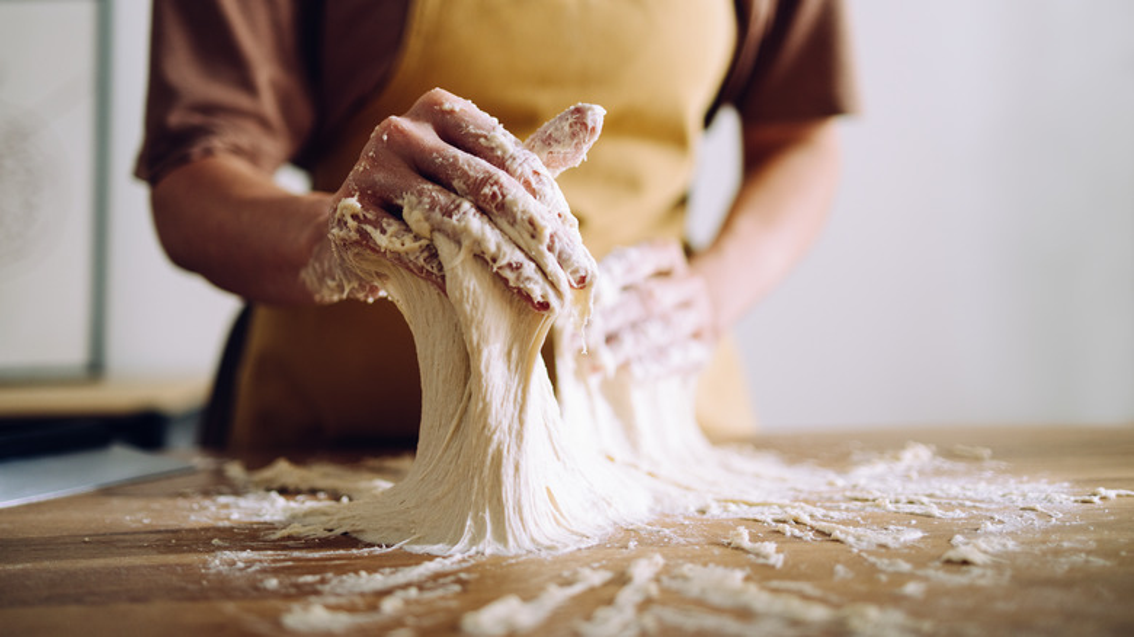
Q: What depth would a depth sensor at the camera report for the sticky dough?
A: Depth: 21.7 in.
